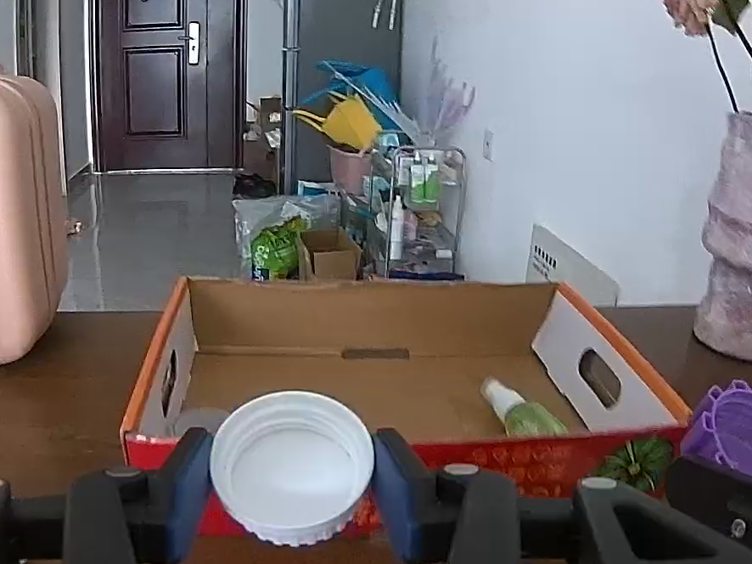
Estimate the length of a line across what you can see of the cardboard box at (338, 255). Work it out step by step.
Physical size ≈ 22.3 cm
Edges: (300, 255), (361, 255)
Size in the image = 361 − 300 = 61 px
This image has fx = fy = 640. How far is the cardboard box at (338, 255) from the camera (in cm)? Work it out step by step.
Depth = focal length × physical size / size in the image = 640 × 22.3 / 61 = 234.0 cm
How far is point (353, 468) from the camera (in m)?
0.137
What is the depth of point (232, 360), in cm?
52.6
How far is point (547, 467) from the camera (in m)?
0.318
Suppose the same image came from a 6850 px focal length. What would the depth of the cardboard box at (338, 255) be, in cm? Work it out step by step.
Depth = focal length × physical size / size in the image = 6850 × 22.3 / 61 = 2504.2 cm
